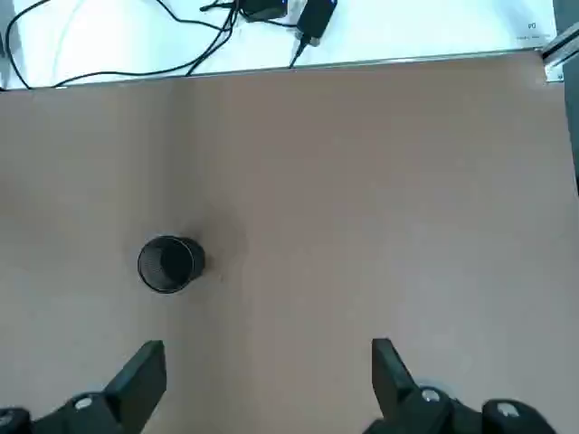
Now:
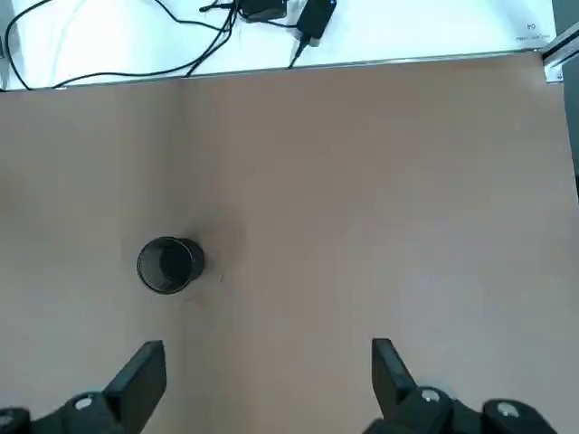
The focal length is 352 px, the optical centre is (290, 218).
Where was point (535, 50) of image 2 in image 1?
[535, 49]
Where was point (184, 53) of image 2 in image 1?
[183, 53]
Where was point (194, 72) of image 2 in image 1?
[194, 72]
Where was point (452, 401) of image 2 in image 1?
on the gripper
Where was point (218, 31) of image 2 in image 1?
[218, 30]
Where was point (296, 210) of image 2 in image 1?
[296, 209]
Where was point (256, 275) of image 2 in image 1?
[256, 274]
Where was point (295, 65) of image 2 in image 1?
[296, 64]
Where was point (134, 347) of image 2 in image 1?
[134, 346]
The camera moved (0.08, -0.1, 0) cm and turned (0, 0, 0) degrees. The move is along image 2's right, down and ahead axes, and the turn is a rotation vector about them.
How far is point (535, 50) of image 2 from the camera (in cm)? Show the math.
Same point in image 1: (535, 49)
Lens distortion: small
With the camera's turn undone = (535, 49) rotated by (0, 0, 0) degrees = (535, 49)
Parallax in y = 49 - 50 = -1 px, too small to triangulate
Depth ≈ 67.0 cm
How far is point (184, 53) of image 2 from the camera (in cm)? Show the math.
Same point in image 1: (183, 53)
Lens distortion: small
With the camera's turn undone = (183, 53) rotated by (0, 0, 0) degrees = (183, 53)
Parallax in x = 183 - 184 = -1 px, too small to triangulate
Depth ≈ 66.2 cm
